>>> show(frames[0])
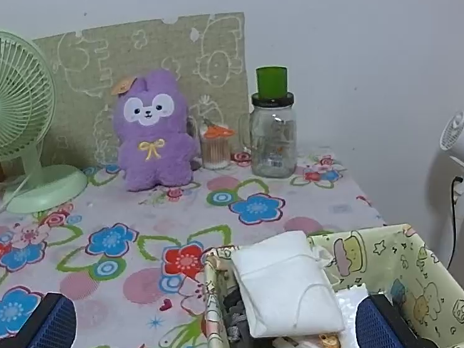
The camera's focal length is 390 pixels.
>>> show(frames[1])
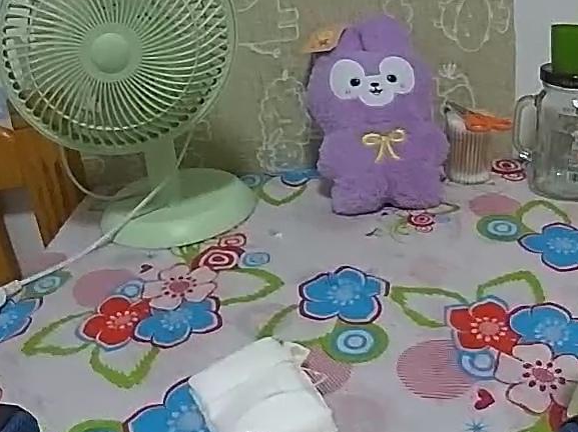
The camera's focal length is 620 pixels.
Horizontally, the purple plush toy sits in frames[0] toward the left.
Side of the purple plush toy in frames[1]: right.
